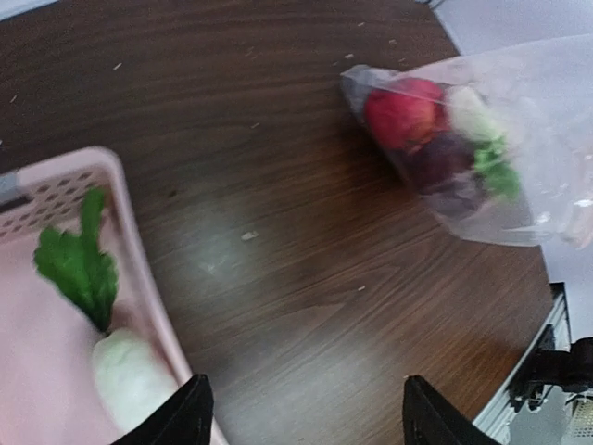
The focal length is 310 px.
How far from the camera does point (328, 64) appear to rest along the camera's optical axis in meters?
0.34

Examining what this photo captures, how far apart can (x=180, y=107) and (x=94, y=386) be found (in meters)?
0.25

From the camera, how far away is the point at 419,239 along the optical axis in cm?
34.9

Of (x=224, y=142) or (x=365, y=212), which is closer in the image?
(x=224, y=142)

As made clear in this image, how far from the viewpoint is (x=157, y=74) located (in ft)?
0.83

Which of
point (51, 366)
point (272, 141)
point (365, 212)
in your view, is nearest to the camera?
point (51, 366)

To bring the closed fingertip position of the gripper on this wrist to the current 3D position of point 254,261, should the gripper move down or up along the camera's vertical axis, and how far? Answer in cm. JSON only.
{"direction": "up", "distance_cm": 2.7}

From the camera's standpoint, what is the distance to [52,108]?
8.04 inches

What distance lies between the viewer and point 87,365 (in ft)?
0.61

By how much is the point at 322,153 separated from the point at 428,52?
33.3cm

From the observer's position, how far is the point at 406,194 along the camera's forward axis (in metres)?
0.35

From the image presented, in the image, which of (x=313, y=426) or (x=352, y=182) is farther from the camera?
(x=352, y=182)

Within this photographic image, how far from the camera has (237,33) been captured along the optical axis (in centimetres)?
29.7

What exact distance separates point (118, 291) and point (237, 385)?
0.12 m

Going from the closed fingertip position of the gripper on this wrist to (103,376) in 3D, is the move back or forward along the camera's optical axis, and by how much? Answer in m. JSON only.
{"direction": "forward", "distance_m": 0.067}

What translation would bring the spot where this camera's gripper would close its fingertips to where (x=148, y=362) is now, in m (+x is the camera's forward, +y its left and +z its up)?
(0.083, 0.104, -0.032)

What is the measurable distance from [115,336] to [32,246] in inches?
4.14

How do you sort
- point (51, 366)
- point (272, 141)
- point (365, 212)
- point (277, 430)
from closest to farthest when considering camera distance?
point (51, 366) → point (277, 430) → point (272, 141) → point (365, 212)

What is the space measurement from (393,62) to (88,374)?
51.1cm

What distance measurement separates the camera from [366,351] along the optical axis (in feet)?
0.96

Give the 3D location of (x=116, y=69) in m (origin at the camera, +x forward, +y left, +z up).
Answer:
(0.235, 0.181, 0.157)

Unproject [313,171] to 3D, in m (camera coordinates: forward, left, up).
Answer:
(0.304, -0.009, 0.059)

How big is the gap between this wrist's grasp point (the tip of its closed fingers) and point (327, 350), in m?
0.19

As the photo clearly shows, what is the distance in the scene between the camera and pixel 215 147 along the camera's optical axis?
0.27 metres

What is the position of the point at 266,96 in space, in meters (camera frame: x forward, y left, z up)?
(0.298, 0.039, 0.138)

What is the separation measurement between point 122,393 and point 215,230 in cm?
14.8
